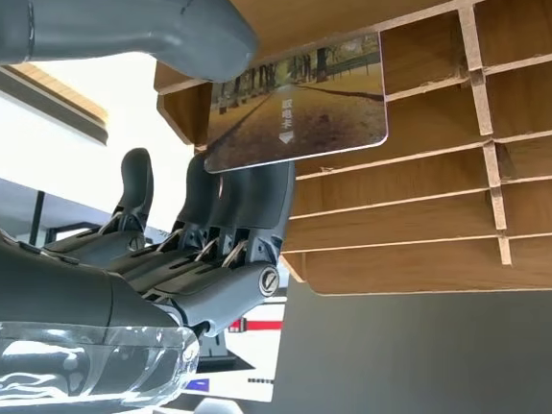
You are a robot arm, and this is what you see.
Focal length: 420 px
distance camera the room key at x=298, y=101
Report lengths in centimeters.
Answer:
Approximately 12.6 centimeters.
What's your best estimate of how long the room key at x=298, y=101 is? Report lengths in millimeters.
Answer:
Approximately 57 millimeters.
